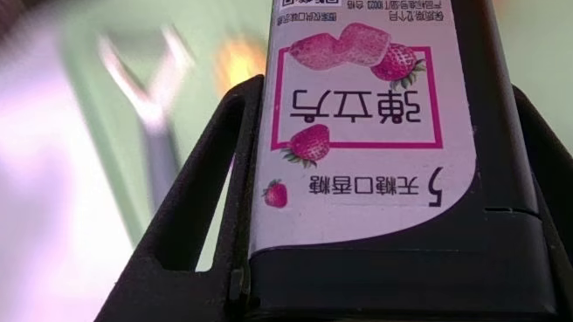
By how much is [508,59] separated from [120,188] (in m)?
0.308

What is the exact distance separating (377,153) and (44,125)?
0.448 m

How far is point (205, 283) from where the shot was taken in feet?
0.282

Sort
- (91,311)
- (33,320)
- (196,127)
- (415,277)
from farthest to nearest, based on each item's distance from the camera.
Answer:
(33,320), (91,311), (196,127), (415,277)

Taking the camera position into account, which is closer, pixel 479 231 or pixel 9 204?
pixel 479 231

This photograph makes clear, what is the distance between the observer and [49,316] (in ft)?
1.860

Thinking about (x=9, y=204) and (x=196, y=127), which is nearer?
(x=196, y=127)

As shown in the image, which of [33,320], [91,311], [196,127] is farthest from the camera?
[33,320]

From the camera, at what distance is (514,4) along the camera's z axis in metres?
0.259

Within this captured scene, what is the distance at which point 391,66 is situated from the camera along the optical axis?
103 mm

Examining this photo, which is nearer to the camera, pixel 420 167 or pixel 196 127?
pixel 420 167

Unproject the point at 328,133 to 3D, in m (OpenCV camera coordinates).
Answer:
(0.007, -0.005, 0.096)

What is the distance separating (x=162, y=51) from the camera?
0.386m

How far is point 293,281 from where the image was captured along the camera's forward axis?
0.084 meters

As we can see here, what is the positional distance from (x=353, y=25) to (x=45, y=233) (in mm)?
487

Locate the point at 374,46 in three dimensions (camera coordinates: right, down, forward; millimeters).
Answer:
(17, -22, 106)

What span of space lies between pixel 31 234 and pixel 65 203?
70 mm

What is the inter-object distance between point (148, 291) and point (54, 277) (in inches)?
19.89

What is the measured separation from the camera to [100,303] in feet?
1.691

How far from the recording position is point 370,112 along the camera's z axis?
9.8 cm

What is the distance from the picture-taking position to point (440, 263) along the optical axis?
0.083 metres

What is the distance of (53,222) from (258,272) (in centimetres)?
47.9

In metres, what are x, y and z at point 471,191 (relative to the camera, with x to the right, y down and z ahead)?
(0.029, 0.005, 0.088)
